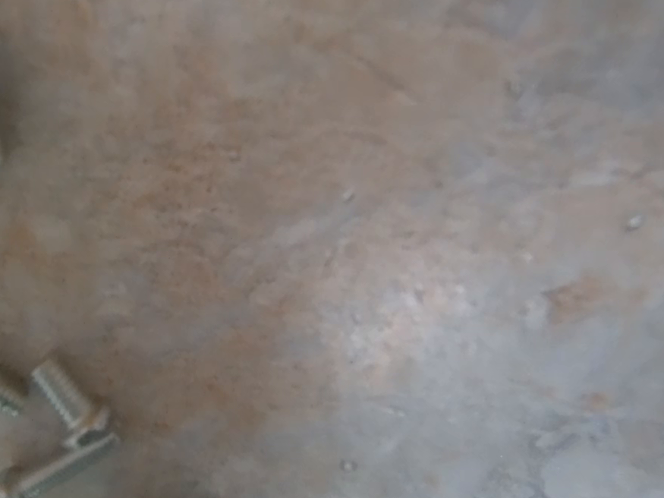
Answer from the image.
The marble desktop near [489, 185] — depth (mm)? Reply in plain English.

The z-distance from the camera to the marble desktop near [489, 185] is 74 millimeters.

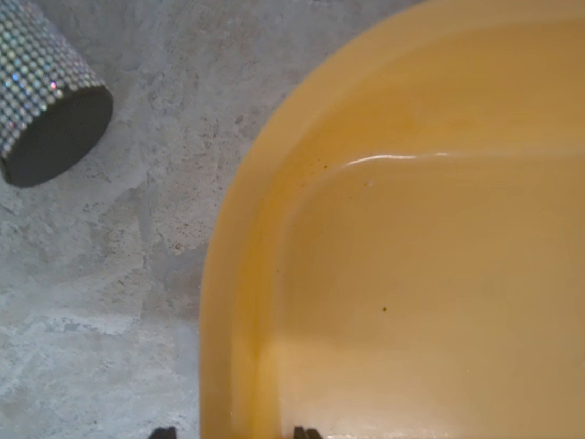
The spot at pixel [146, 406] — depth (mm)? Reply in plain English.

The z-distance from the camera to the spot at pixel [146, 406] is 122 millimeters.

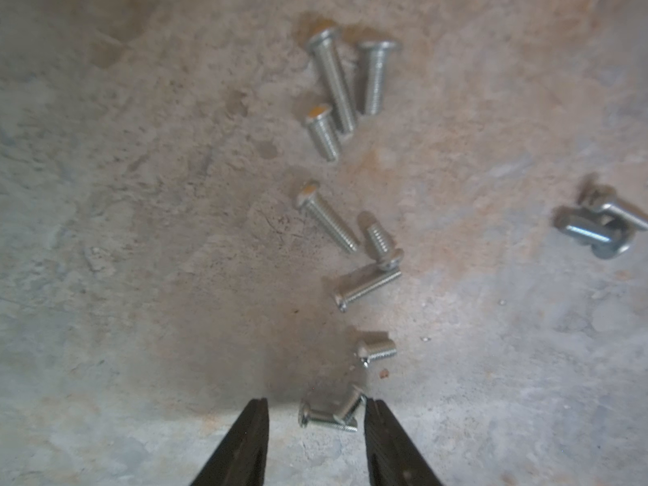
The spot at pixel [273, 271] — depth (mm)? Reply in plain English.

The z-distance from the camera to the spot at pixel [273, 271] is 83 millimeters.

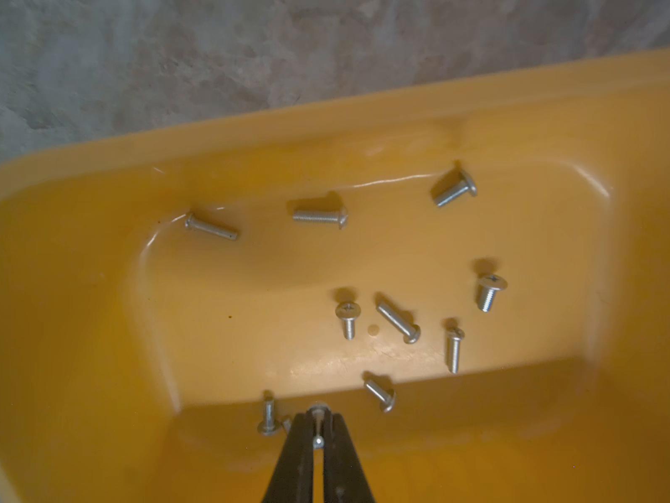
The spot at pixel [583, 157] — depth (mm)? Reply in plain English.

The z-distance from the camera to the spot at pixel [583, 157] is 115 millimeters.

